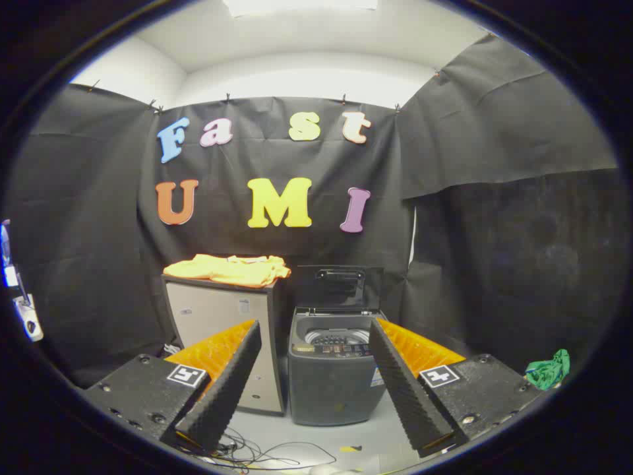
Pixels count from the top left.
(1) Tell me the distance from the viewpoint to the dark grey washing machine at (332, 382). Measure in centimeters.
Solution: About 58.1 centimeters.
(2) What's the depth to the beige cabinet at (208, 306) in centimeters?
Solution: About 56.3 centimeters.
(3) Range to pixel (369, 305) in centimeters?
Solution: About 85.0 centimeters.
